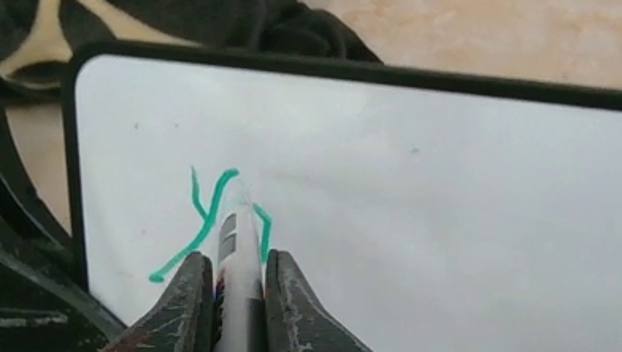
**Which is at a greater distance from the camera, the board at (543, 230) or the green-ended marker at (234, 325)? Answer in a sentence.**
The farther one is the board.

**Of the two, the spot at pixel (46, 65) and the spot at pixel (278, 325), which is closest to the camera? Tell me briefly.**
The spot at pixel (278, 325), I think.

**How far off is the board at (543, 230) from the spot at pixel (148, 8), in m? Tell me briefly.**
Looks like 0.280 m.

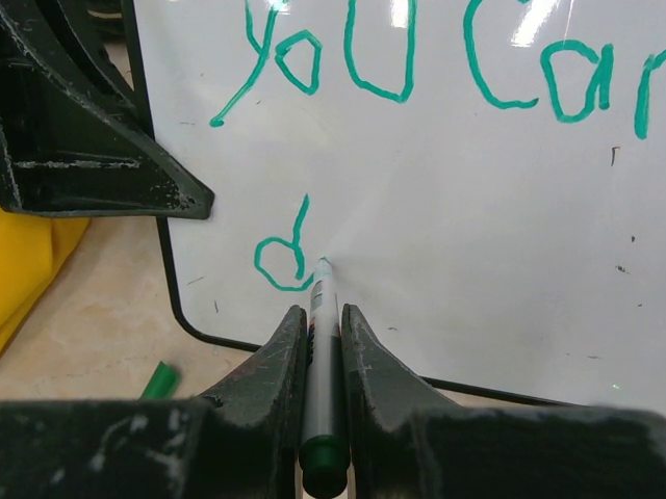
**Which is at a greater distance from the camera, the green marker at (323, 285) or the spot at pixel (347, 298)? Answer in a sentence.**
The farther one is the spot at pixel (347, 298).

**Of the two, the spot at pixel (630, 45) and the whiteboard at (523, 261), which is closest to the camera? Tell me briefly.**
The spot at pixel (630, 45), I think.

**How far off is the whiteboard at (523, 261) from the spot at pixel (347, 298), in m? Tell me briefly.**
Looks like 0.083 m.

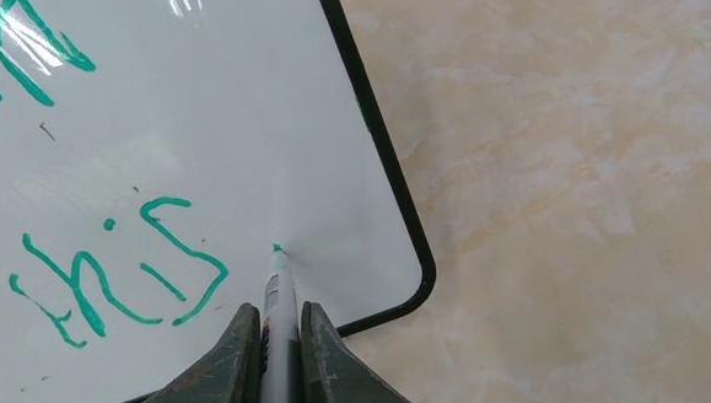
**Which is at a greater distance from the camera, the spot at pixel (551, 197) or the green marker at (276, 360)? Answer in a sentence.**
The farther one is the spot at pixel (551, 197).

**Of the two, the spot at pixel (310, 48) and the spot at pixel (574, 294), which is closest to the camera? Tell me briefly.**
The spot at pixel (310, 48), I think.

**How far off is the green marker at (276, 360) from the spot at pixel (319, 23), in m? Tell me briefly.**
Looks like 0.110 m.

